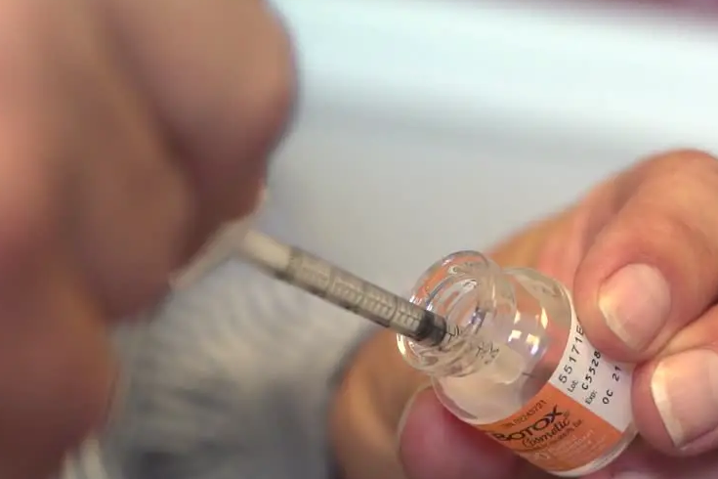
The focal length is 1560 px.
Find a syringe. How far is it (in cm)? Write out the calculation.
Position in the image: (344, 287)
Opposite edges: (241, 242), (446, 335)
Size in the image = sqrt((446 - 241)**2 + (335 - 242)**2) = 225 px
Actual size ~ 3.0 cm
Distance = focal length * actual size / size in the image = 1560 * 3.0 / 225 = 20.8 cm
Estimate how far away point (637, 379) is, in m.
0.217
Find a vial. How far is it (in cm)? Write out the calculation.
Position in the image: (523, 364)
Opposite edges: (427, 271), (614, 457)
Size in the image = sqrt((614 - 427)**2 + (457 - 271)**2) = 264 px
Actual size ~ 3.6 cm
Distance = focal length * actual size / size in the image = 1560 * 3.6 / 264 = 21.3 cm
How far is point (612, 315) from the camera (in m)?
0.213
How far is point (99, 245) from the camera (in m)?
0.162
